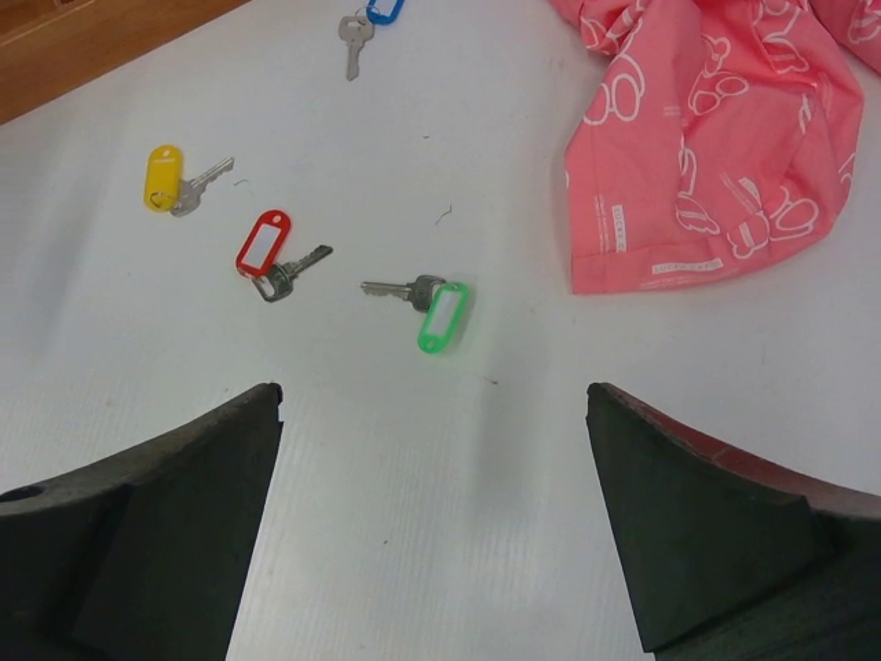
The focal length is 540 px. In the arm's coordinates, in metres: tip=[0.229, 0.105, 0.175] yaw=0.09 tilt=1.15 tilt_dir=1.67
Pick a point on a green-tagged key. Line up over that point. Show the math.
Green-tagged key: at (450, 296)
Spot straight below the gripper: (441, 435)
Gap right in the image ≈ 0.005 m
Gap up in the image ≈ 0.080 m
Image right, in the arm's axes = (cos(yaw), sin(yaw)) = (cos(0.09), sin(0.09)) = (0.996, 0.090)
Image up, in the arm's axes = (-sin(yaw), cos(yaw)) = (-0.090, 0.996)
Move = gap right * image right + gap up * image up = 0.005 * (0.996, 0.090) + 0.080 * (-0.090, 0.996) = (-0.002, 0.080) m
Target = tip + move = (0.229, 0.105) + (-0.002, 0.080) = (0.227, 0.185) m
Distance to move = sqrt((-0.002)^2 + 0.080^2) = 0.080 m
Lined up before the move (within 0.02 m)? 0.080 >= 0.02, so no
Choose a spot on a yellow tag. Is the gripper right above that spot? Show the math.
Yellow tag: at (167, 159)
Spot straight below the gripper: (441, 435)
Gap right in the image ≈ -0.181 m
Gap up in the image ≈ 0.178 m
Image right, in the arm's axes = (cos(yaw), sin(yaw)) = (cos(0.09), sin(0.09)) = (0.996, 0.090)
Image up, in the arm's axes = (-sin(yaw), cos(yaw)) = (-0.090, 0.996)
Move = gap right * image right + gap up * image up = -0.181 * (0.996, 0.090) + 0.178 * (-0.090, 0.996) = (-0.196, 0.161) m
Target = tip + move = (0.229, 0.105) + (-0.196, 0.161) = (0.033, 0.266) m
Distance to move = sqrt((-0.196)^2 + 0.161^2) = 0.254 m
Lined up (within 0.02 m)? 0.254 >= 0.02, so no
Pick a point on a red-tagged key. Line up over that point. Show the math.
Red-tagged key: at (258, 254)
Spot straight below the gripper: (441, 435)
Gap right in the image ≈ -0.115 m
Gap up in the image ≈ 0.111 m
Image right, in the arm's axes = (cos(yaw), sin(yaw)) = (cos(0.09), sin(0.09)) = (0.996, 0.090)
Image up, in the arm's axes = (-sin(yaw), cos(yaw)) = (-0.090, 0.996)
Move = gap right * image right + gap up * image up = -0.115 * (0.996, 0.090) + 0.111 * (-0.090, 0.996) = (-0.125, 0.100) m
Target = tip + move = (0.229, 0.105) + (-0.125, 0.100) = (0.104, 0.205) m
Distance to move = sqrt((-0.125)^2 + 0.100^2) = 0.160 m
Lined up before the move (within 0.02 m)? 0.160 >= 0.02, so no
